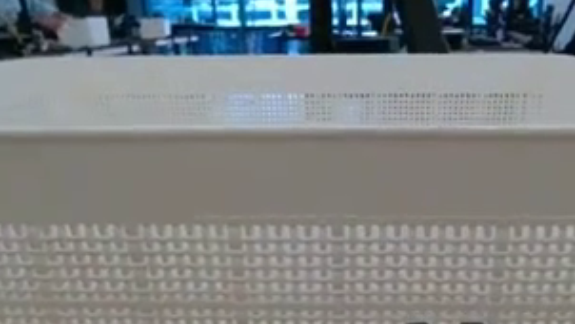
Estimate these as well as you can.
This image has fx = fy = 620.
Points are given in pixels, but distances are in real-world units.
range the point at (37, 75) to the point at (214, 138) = 0.336 m
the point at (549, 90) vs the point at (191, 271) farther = The point at (549, 90)
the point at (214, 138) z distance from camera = 0.153 m
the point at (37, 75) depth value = 0.451 m
